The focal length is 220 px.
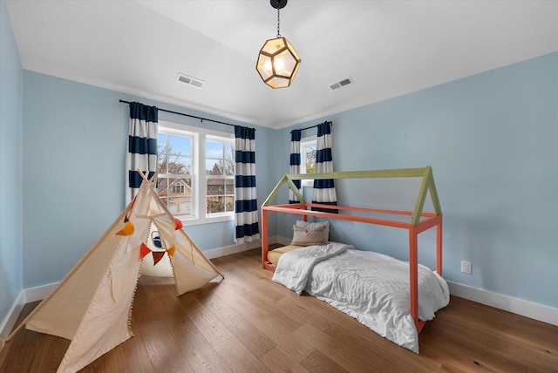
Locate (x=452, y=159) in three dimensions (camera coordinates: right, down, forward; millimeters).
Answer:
(1893, -299, 2344)

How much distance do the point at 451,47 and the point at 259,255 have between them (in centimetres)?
350

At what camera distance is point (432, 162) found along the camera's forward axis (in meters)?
2.48

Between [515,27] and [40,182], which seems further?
[40,182]

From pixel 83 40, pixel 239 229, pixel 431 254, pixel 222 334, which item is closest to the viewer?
pixel 222 334

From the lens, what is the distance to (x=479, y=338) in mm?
1645

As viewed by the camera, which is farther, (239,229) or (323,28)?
(239,229)

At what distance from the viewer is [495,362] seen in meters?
1.42

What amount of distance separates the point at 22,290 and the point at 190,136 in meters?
2.46

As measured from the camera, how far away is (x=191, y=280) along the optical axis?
2361 millimetres

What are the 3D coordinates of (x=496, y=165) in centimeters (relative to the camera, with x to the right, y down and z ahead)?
(212, -21, 210)

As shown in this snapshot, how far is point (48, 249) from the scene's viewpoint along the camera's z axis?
223 cm

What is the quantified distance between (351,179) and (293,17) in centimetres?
212

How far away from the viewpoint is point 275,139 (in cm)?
430

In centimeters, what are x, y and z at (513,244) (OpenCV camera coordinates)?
(219, 54, 201)

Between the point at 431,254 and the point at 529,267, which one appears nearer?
the point at 529,267

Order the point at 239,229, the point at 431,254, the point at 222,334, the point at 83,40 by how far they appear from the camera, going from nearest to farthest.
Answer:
1. the point at 222,334
2. the point at 83,40
3. the point at 431,254
4. the point at 239,229

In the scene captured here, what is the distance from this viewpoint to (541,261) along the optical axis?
1.89 metres

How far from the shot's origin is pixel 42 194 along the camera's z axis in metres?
2.19

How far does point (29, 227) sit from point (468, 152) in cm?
452

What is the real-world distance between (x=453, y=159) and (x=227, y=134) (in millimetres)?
3086

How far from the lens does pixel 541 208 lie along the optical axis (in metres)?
1.88

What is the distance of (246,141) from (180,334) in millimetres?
2809
